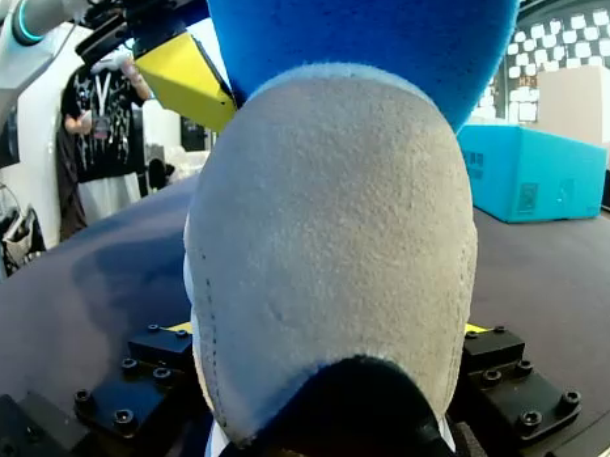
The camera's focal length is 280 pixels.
Input: depth from camera for the spot at pixel column 382, row 102
Use mm. Tell me briefly.
Output: Looks like 47 mm.
Input: How far away from the viewer does the spot at pixel column 538, row 308 sit in mm? Tell me briefly.
Output: Maybe 145 mm.
Input: Would you say the spot at pixel column 538, row 105 is behind the spot at pixel column 444, row 258, depth-wise, from the camera's view?
Output: Yes.
Input: Please report the distance between the lens and the spot at pixel column 534, row 339. Use mm. Tell me briefly.
Output: Depth: 118 mm.
Input: Is the distance from the camera to the spot at pixel column 93, row 193 smaller than the distance from the camera to the spot at pixel column 231, row 229?
Output: No.
Input: Please estimate how far the spot at pixel column 444, row 258 lies from the spot at pixel column 538, row 308. Use mm. Tell me briefly.
Output: Around 183 mm, point to point.
Input: Next, the distance between the spot at pixel column 231, row 229 and the spot at pixel column 538, row 105. Use mm. Tell me briefly.
Output: It comes to 6418 mm.
